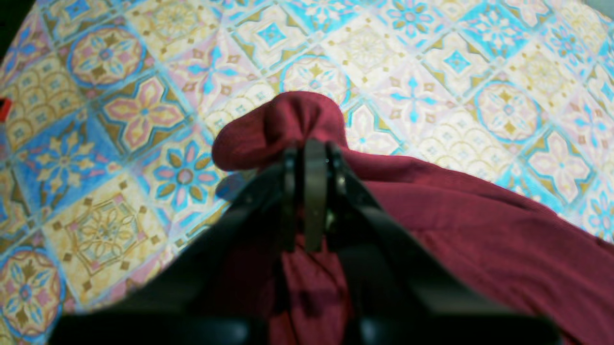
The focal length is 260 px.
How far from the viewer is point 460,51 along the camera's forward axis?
34.5cm

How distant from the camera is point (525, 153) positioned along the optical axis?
0.310 metres

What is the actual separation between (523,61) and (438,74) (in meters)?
0.130

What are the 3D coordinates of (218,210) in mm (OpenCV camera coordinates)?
(-95, 35, 263)

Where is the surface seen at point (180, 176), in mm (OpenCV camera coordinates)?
(-136, 1, 269)

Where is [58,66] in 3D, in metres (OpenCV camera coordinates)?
(-0.289, -0.124, 0.291)

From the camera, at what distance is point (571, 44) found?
36.6cm

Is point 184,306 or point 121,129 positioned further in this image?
point 121,129

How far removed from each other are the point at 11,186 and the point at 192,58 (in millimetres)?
224

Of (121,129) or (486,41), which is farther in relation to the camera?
(486,41)

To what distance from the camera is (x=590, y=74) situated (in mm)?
354

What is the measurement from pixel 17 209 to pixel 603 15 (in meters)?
0.805

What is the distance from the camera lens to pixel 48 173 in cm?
25.8

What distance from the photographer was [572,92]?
342 millimetres

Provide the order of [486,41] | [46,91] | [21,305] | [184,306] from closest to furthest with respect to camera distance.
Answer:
1. [184,306]
2. [21,305]
3. [46,91]
4. [486,41]

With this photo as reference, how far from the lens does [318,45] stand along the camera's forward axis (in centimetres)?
33.0

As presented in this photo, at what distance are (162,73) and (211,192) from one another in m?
0.157

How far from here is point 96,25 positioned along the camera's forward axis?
0.311 meters

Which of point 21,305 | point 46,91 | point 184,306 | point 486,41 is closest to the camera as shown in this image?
point 184,306

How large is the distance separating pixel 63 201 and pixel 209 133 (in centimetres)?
15.4

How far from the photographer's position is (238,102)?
0.298 meters

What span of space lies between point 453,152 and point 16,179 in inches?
18.18

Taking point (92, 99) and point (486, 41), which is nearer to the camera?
point (92, 99)
